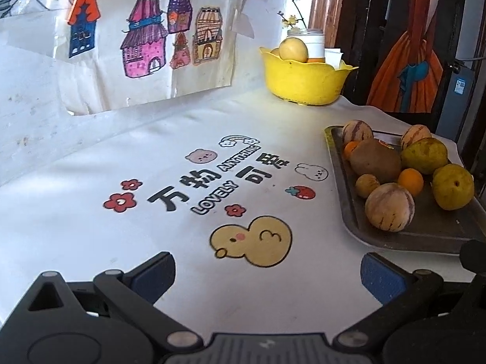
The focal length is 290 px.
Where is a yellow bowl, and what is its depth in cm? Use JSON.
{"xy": [304, 81], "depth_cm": 54.0}
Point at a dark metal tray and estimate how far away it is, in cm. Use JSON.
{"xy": [442, 232], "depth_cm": 26.5}
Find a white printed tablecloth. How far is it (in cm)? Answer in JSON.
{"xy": [171, 187], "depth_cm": 27.1}
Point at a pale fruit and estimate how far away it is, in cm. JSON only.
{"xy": [293, 50], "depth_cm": 49.9}
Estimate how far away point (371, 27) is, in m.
0.803
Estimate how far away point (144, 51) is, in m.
0.339
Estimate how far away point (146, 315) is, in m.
0.066
